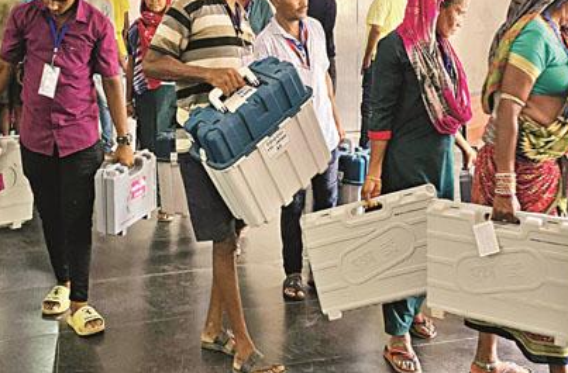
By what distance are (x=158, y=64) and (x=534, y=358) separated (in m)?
1.59

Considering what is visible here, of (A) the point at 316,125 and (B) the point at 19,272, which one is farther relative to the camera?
(B) the point at 19,272

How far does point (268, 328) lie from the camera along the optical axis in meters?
3.45

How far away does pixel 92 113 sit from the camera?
339cm

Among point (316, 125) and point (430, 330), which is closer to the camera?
point (316, 125)

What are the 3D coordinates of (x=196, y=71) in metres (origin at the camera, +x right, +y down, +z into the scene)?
(-0.29, -0.39, 2.70)

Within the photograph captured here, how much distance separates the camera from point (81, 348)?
334cm

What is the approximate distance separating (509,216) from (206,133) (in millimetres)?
977

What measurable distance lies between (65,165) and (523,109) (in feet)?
6.09

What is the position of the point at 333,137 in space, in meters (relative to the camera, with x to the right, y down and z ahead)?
(0.23, -0.23, 3.68)

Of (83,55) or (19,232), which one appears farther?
(19,232)

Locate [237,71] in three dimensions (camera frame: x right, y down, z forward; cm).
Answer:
(-15, -38, 265)

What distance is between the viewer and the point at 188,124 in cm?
263

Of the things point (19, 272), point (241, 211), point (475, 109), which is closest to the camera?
point (241, 211)

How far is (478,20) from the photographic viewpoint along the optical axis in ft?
27.0

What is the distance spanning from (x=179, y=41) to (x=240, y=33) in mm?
235

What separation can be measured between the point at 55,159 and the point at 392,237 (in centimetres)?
146

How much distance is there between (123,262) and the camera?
4368mm

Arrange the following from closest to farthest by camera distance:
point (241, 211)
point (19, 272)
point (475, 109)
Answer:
point (241, 211)
point (19, 272)
point (475, 109)

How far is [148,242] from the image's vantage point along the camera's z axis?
4680mm

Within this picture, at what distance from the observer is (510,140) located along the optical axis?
2447 mm

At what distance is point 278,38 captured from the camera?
3500mm

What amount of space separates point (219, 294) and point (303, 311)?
0.58 meters
